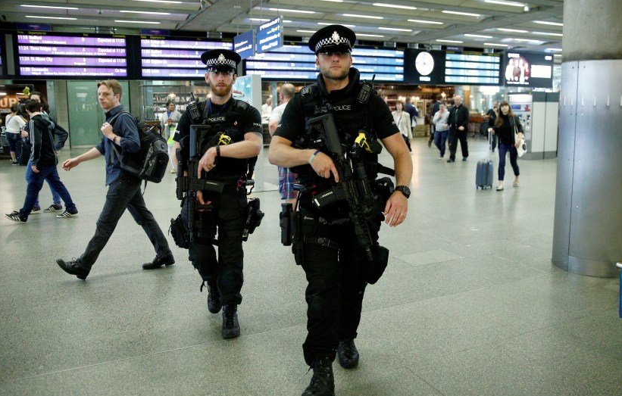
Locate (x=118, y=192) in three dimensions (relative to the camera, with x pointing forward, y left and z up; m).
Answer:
(4.84, 1.66, 0.04)

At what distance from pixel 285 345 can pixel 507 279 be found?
90.1 inches

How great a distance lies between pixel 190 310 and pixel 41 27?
45.2ft

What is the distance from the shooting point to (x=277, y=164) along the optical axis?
285 centimetres

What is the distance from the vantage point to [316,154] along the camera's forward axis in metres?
2.71

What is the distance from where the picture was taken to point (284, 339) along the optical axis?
139 inches

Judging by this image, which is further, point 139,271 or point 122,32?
point 122,32

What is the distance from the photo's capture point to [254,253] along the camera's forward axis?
5758mm

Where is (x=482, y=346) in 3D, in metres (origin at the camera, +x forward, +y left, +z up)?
(3.36, -1.05, -0.91)

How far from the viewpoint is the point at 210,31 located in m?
16.7

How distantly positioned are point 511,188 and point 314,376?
835cm

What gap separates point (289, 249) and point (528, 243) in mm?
2600

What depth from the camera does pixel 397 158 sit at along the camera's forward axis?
299 cm

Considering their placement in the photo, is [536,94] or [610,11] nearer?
[610,11]

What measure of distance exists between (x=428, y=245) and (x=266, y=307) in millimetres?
2444

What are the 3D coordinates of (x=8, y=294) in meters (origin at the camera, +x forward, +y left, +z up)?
(4.52, 2.43, -0.78)

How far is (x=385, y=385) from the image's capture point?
2888 mm

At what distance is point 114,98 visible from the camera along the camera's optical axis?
4.96 meters

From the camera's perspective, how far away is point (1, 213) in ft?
26.8

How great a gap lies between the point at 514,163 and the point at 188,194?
8.13m

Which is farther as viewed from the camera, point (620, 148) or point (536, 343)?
point (620, 148)

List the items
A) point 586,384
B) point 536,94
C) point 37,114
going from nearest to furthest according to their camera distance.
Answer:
point 586,384 < point 37,114 < point 536,94

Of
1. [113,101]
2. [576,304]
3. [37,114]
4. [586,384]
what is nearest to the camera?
[586,384]
